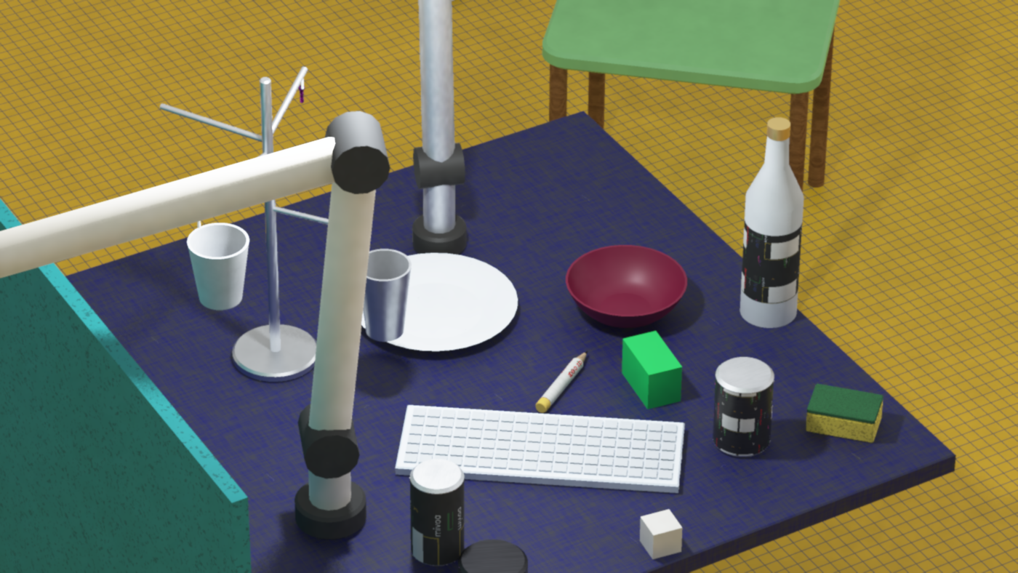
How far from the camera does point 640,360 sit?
4886 mm

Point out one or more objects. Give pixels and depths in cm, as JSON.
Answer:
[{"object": "block", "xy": [660, 534], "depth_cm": 463.1}, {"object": "sponge", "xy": [844, 413], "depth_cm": 482.9}]

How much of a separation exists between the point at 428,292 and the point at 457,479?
1.837 feet

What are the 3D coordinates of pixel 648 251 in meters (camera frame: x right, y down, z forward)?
(0.188, -0.047, 5.097)

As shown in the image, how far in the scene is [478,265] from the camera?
511.9cm

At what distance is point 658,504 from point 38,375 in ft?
2.586

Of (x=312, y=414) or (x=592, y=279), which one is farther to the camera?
(x=592, y=279)

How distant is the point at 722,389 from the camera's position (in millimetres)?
4763

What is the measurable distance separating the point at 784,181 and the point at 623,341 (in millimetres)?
295

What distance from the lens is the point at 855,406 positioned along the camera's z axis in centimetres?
484.1

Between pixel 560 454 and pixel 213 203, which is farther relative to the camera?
pixel 560 454

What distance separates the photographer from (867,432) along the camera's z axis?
4829mm

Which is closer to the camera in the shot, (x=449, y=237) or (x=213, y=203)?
(x=213, y=203)

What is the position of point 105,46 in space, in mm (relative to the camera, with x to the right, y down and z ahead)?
(-721, -429, 6746)

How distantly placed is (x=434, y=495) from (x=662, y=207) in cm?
84.2

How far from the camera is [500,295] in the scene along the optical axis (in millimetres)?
5071

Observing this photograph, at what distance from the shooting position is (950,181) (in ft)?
21.046

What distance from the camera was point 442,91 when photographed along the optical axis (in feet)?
16.498
